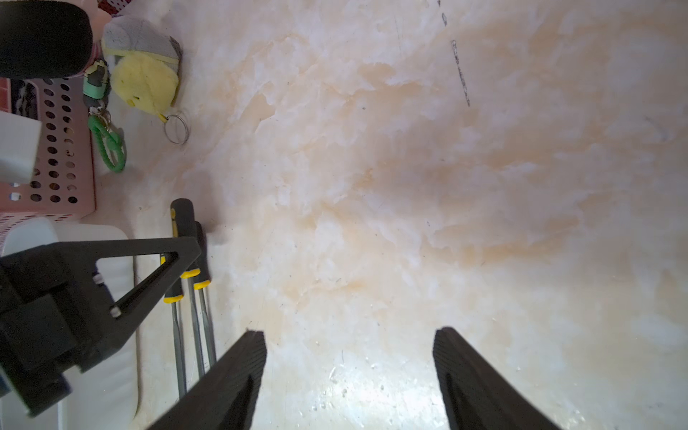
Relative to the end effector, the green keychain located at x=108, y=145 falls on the left.
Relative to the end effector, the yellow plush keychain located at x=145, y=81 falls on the left.
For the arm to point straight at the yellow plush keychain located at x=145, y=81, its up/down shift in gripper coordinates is 8.9 centimeters up.
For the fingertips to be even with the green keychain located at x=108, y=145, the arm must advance 24.7 centimeters.
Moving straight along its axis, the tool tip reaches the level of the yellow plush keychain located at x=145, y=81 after 19.7 centimeters.
